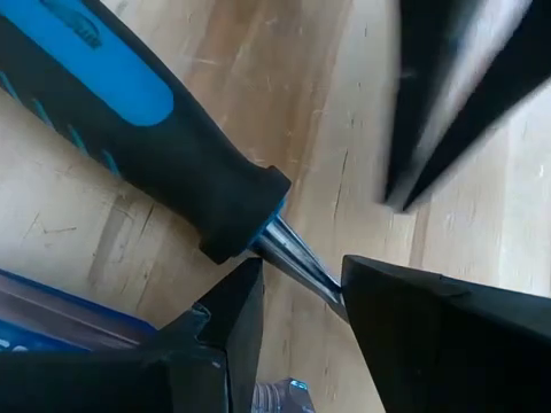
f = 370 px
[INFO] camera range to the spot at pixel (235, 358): 7.1 centimetres
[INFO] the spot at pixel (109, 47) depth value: 8.8 centimetres
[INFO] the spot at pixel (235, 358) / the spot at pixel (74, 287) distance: 5.5 centimetres
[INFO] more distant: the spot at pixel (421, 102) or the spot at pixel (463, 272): The spot at pixel (463, 272)
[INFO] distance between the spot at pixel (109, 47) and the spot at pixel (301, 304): 9.1 centimetres
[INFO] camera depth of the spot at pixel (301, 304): 12.1 centimetres
